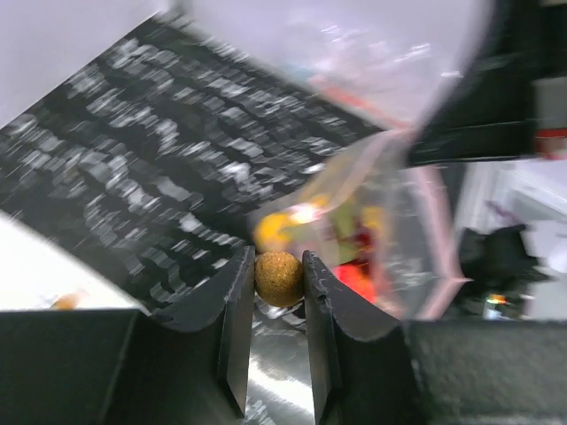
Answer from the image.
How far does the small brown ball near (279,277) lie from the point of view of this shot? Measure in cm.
Estimated at 13.6cm.
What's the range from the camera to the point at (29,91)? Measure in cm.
56.0cm.
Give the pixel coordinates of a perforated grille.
I don't see a perforated grille.
